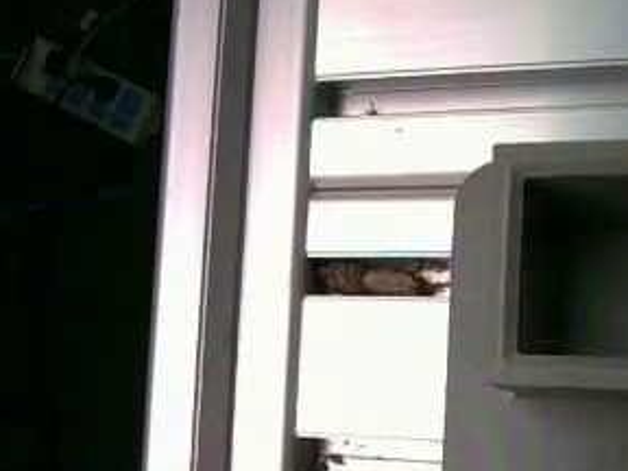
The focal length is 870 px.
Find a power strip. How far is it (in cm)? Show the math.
Location: (129, 112)
Opposite edges: (77, 117), (102, 68)
Size in pixels = √((102 − 77)² + (117 − 68)²) = 55 px
Physical size ≈ 6.8 cm
Depth = focal length × physical size / size in pixels = 870 × 6.8 / 55 = 107.6 cm
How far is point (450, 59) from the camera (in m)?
0.184
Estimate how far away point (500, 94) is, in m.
0.181
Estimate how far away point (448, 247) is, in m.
0.182
